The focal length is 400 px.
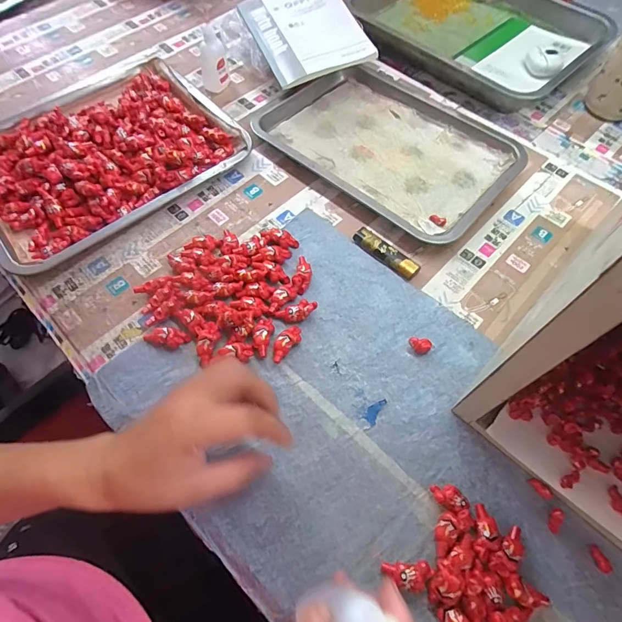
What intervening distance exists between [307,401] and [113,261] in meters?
0.27

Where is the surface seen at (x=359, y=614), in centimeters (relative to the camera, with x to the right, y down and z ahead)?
(2.7, 16.9, 22.3)

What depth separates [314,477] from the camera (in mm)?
333

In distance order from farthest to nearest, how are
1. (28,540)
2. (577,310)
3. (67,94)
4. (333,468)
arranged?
(67,94)
(28,540)
(333,468)
(577,310)

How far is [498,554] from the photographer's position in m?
0.30

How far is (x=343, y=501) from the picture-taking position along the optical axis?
0.33 m

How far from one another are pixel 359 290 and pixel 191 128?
0.32m

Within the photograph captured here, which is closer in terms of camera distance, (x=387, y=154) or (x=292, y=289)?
(x=292, y=289)

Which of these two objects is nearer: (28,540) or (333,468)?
(333,468)

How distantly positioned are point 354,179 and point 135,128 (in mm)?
283

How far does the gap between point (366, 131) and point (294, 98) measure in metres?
0.11

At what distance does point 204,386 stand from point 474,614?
245 mm

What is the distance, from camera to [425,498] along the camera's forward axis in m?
0.33

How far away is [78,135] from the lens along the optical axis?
1.558 ft

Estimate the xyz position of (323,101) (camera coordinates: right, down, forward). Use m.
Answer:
(0.018, -0.298, 0.567)

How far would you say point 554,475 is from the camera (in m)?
0.32

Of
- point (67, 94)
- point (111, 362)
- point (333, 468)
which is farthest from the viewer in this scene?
point (67, 94)

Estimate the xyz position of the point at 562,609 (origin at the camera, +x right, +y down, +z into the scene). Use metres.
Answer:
(0.183, 0.217, 0.290)

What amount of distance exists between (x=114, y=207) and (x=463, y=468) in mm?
443

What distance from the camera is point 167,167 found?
0.46 m

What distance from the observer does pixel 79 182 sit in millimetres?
442

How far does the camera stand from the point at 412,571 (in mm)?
292

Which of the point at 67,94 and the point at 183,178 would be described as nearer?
the point at 183,178
